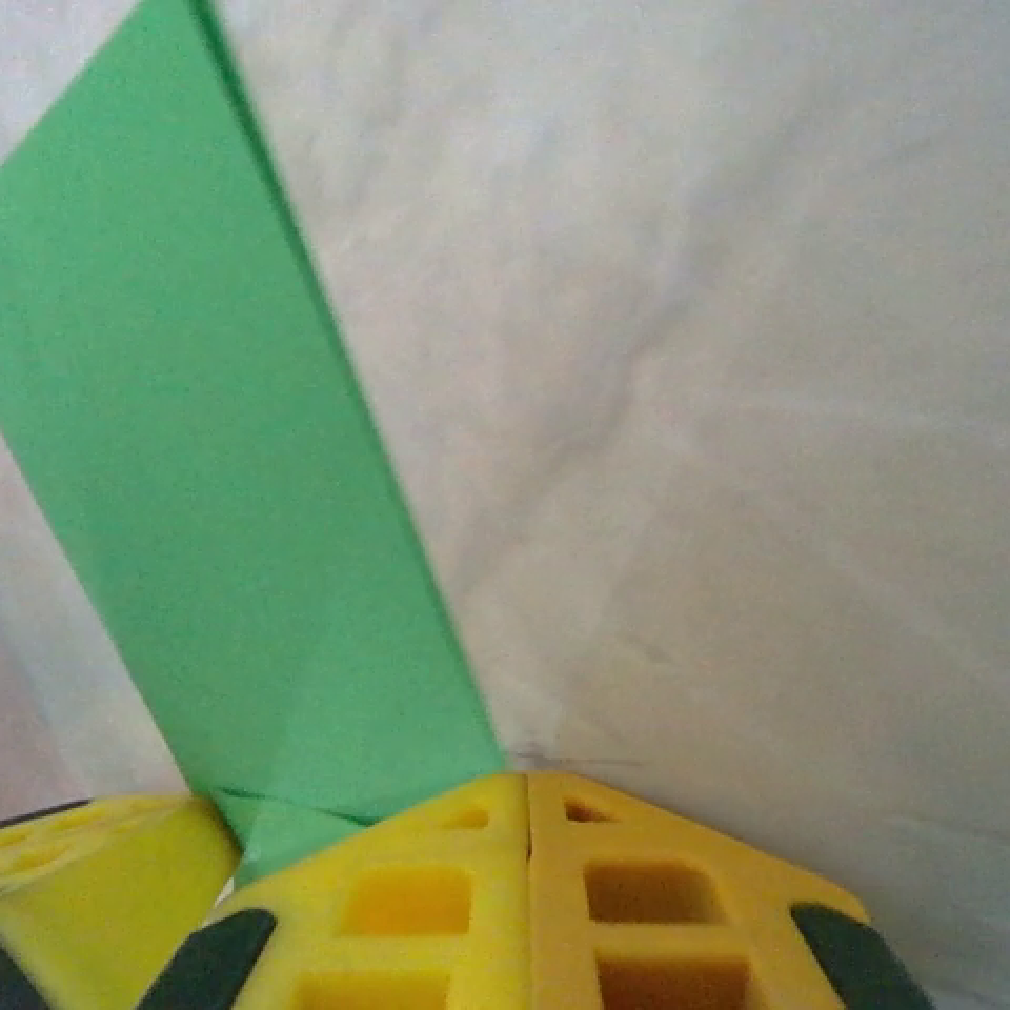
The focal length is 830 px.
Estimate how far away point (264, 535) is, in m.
0.110
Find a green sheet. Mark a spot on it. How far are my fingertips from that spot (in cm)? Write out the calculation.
Where the fingertips would meet: pixel (529, 819), depth ≈ 9.3 cm
Green sheet: pixel (127, 289), depth ≈ 10.9 cm
Forward = object depth − fingertip depth = 10.9 − 9.3 = 1.6 cm
Right of the fingertips ≈ -5.3 cm
Down from the fingertips ≈ -6.4 cm
Distance = √(forward² + right² + down²) = √(1.6² + (-5.3)² + (-6.4)²) = 8.5 cm
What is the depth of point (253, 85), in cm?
8.0
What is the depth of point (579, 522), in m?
0.075
